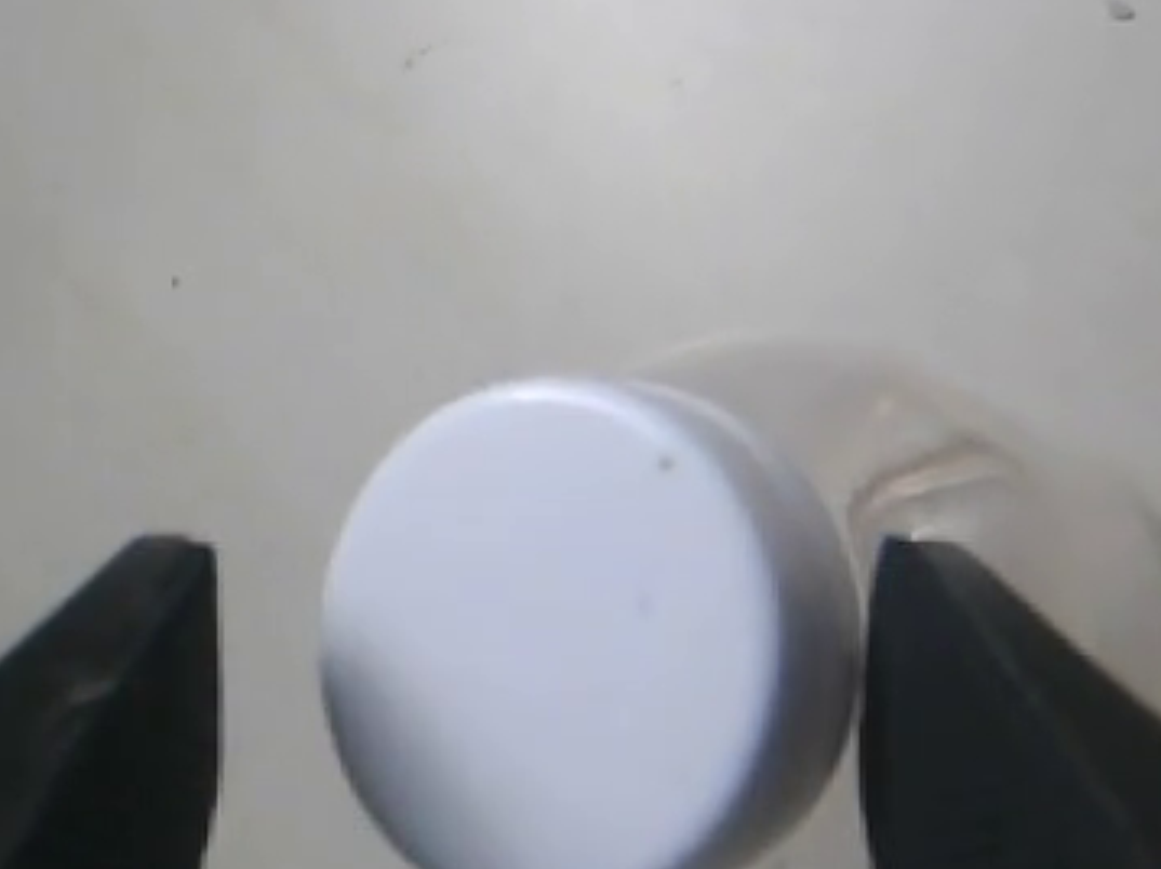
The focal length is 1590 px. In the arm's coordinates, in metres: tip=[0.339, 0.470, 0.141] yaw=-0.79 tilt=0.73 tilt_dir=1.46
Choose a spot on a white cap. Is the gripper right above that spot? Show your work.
White cap: at (582, 630)
Spot straight below the gripper: (548, 649)
Offset right in the picture ≈ 0.008 m
Offset up in the picture ≈ 0.002 m
Picture right, in the arm's axes = (cos(yaw), sin(yaw)) = (cos(-0.79), sin(-0.79)) = (0.704, -0.710)
Picture up, in the arm's axes = (-sin(yaw), cos(yaw)) = (0.710, 0.704)
Move = offset right * picture right + offset up * picture up = 0.008 * (0.704, -0.710) + 0.002 * (0.710, 0.704) = (0.007, -0.004) m
Target = tip + move = (0.339, 0.470) + (0.007, -0.004) = (0.346, 0.466) m
Length of the move = sqrt(0.007^2 + (-0.004)^2) = 0.008 m
Lined up (within 0.02 m)? 0.008 < 0.02, so yes
